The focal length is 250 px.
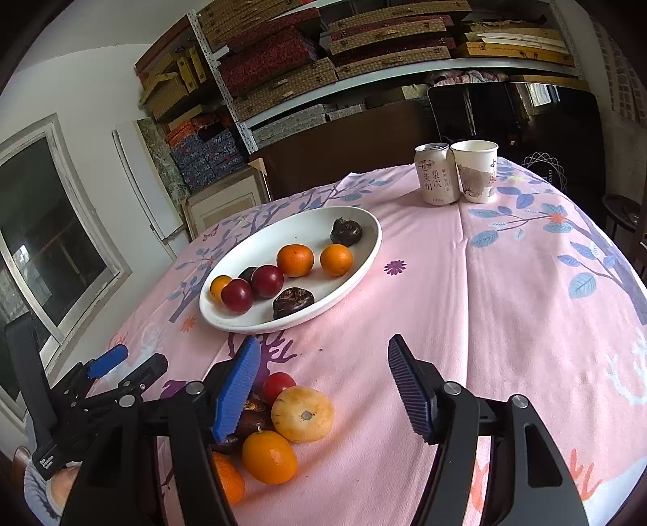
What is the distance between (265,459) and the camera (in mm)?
123

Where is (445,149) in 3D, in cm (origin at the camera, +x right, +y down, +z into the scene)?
(17.3, -18.2, 29.7)

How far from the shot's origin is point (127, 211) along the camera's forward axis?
3.523 ft

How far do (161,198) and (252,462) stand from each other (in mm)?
1647

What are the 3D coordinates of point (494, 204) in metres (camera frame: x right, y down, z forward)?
(0.241, -0.101, 0.286)

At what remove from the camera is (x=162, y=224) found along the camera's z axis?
1.303 meters

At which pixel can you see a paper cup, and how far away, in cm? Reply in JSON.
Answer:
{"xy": [477, 170], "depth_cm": 27.5}

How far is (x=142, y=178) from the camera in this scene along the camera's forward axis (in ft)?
3.709

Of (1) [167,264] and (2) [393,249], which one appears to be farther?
(1) [167,264]

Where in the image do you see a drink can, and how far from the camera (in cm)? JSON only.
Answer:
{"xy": [437, 174], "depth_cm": 31.5}

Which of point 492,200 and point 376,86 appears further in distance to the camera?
point 376,86

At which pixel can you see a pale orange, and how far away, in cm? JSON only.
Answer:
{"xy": [302, 414], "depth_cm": 14.7}

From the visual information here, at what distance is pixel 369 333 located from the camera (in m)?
0.217

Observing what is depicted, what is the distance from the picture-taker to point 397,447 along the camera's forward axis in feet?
0.422

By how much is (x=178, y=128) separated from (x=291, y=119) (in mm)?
820

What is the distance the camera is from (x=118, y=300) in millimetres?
995

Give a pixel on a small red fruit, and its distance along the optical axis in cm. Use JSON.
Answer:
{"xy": [278, 384], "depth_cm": 17.7}

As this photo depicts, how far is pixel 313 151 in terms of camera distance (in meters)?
1.093

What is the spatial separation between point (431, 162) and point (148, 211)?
153.3 centimetres

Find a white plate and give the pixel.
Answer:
(283, 239)

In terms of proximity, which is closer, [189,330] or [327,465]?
[327,465]

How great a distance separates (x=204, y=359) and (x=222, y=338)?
35mm
